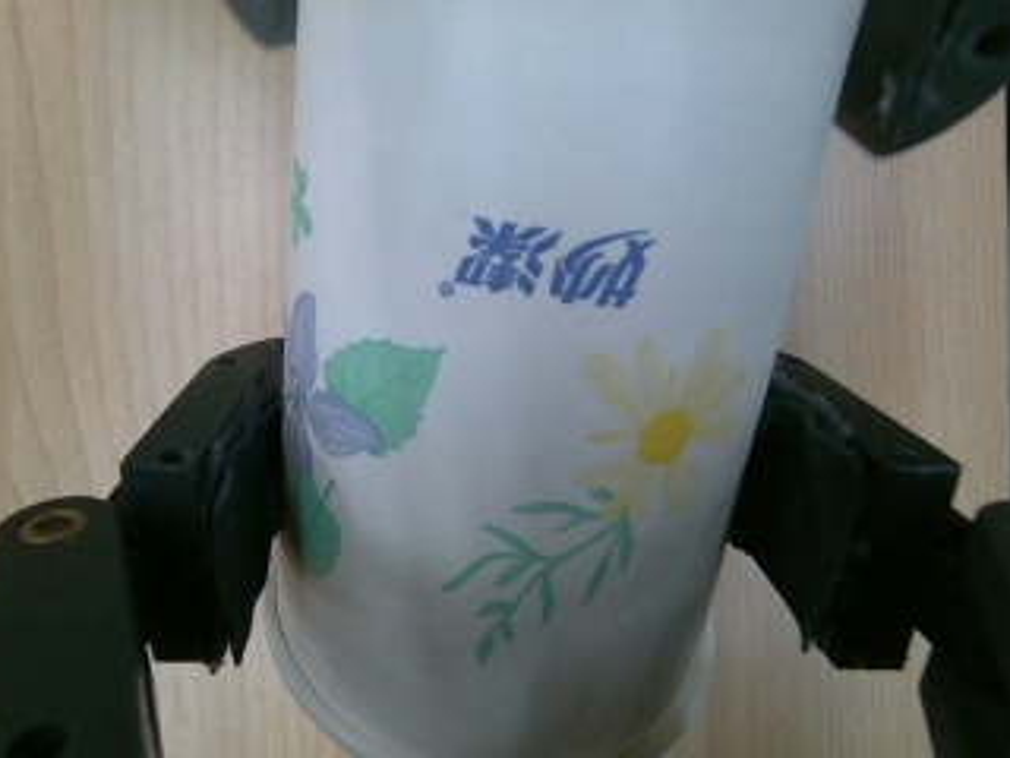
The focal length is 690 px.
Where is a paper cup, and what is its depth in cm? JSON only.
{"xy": [534, 352], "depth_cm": 6.5}
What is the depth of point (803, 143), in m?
0.064
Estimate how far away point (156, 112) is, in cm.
17.4
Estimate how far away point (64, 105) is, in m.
0.175
